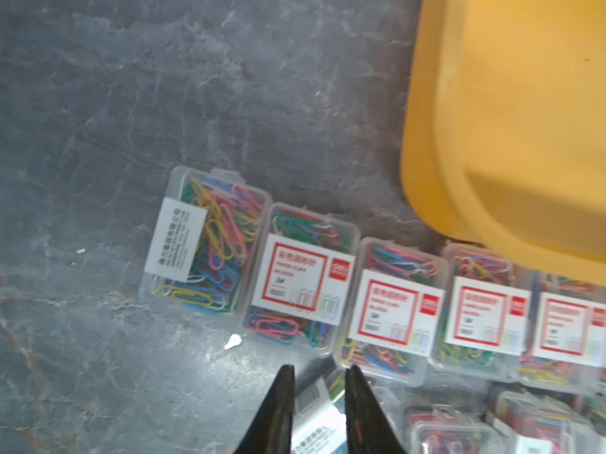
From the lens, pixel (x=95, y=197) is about 0.15 m away.
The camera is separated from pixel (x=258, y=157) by 0.16 m.
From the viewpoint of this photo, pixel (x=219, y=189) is 0.13 m away.
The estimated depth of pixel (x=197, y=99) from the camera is 0.16 m.
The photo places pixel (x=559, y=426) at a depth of 0.14 m.
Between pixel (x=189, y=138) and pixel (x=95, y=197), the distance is 0.06 m.
